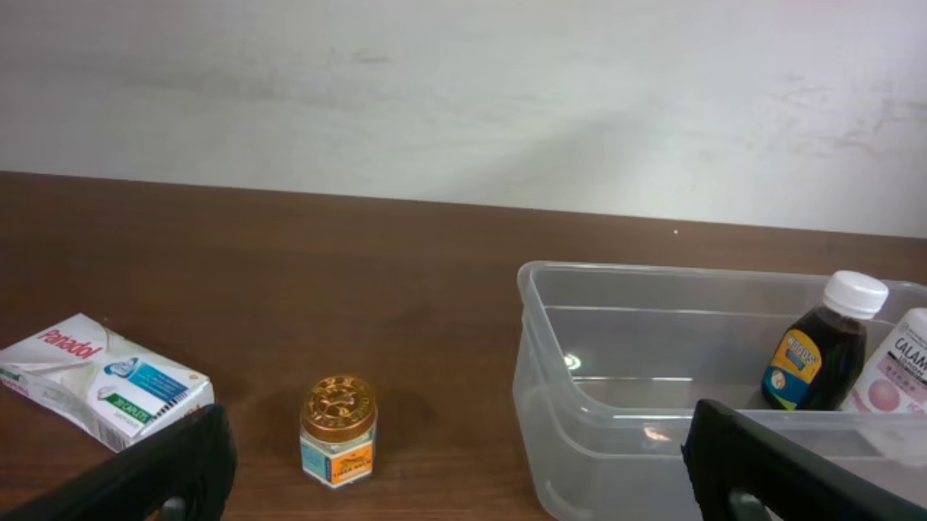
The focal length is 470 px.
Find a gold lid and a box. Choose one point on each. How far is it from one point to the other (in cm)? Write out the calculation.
Gold lid: at (339, 405), depth ≈ 24.5 cm
Box: at (76, 368), depth ≈ 26.7 cm
Gap across the image ≈ 15.8 cm
Depth gap = 26.7 − 24.5 = 2.2 cm
Total distance = √(gap across the image² + depth gap²) = √(15.8² + 2.2²) = 16.0 cm
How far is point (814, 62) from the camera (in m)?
0.591
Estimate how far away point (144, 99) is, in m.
0.536
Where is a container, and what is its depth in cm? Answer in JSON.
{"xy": [648, 339], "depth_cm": 34.8}
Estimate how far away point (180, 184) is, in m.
0.586
